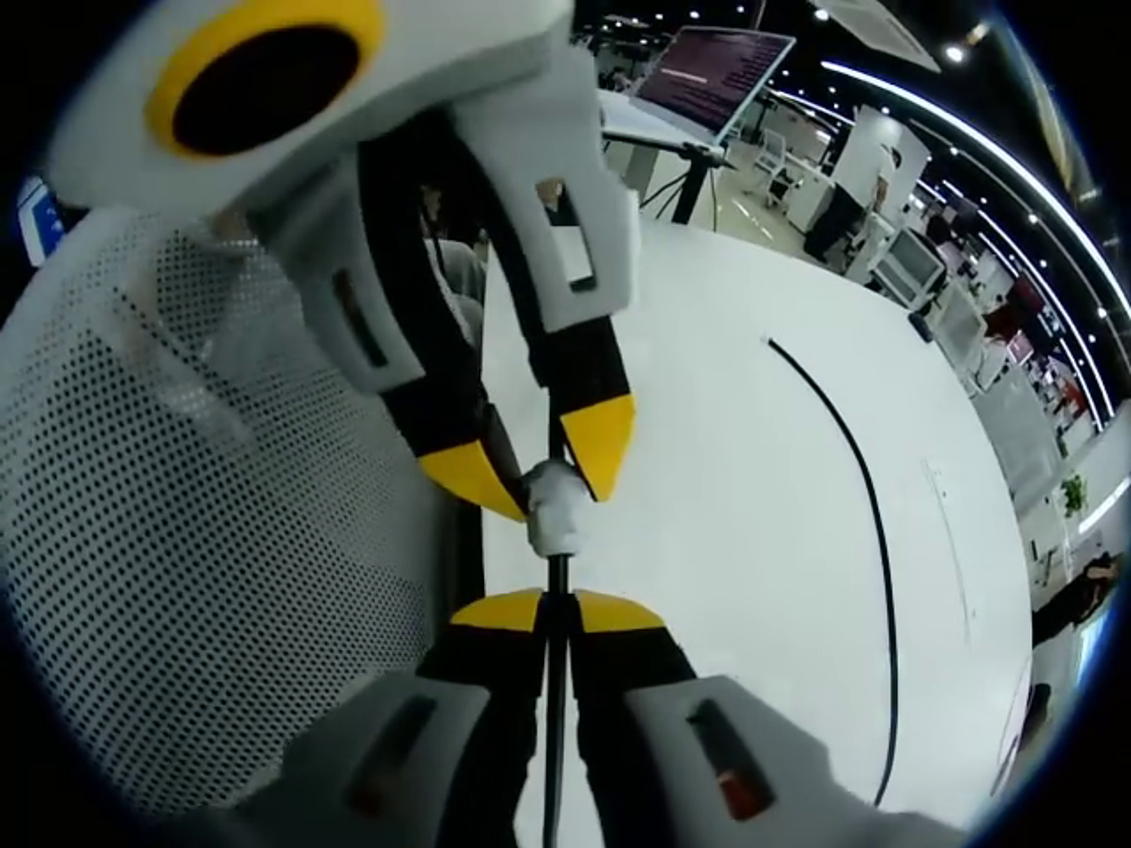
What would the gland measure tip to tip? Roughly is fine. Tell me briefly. Around 3 centimetres long.
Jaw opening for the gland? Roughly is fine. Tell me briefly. About 2 centimetres.
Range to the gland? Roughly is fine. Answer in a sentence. It's 11 centimetres away.
